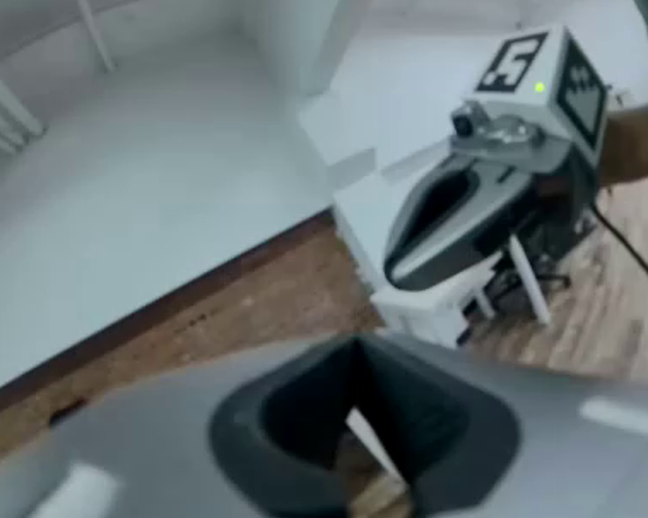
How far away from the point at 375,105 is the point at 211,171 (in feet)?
4.495

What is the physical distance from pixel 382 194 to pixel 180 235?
1.276 metres

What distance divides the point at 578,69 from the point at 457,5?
13.024 ft

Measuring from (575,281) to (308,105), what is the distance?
2.278m

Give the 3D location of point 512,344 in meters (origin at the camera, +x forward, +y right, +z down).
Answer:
(1.442, 1.201, 0.620)

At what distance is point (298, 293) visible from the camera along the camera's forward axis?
5.530 ft

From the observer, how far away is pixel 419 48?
2016 mm

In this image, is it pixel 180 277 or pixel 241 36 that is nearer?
pixel 180 277

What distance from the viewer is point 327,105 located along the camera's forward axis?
145.1 centimetres

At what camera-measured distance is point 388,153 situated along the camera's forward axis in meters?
1.788

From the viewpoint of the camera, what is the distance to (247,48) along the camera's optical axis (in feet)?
5.090

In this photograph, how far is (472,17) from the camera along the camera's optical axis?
7.630ft

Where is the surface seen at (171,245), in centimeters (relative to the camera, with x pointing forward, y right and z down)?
(137.8, -85.7, -5.0)

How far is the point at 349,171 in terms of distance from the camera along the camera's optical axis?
1.542 metres

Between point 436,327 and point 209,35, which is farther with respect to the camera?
point 209,35

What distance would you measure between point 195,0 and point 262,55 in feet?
2.077

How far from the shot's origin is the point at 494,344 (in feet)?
5.093

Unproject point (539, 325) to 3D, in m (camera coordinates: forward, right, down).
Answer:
(1.378, 1.386, 0.511)

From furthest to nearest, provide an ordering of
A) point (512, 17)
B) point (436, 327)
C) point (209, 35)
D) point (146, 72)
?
point (512, 17), point (209, 35), point (146, 72), point (436, 327)

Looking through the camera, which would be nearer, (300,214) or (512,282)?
(300,214)

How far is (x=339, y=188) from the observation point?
159.7 centimetres

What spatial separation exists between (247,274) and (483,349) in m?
1.650

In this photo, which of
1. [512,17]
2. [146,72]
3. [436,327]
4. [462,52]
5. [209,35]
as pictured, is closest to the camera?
[436,327]
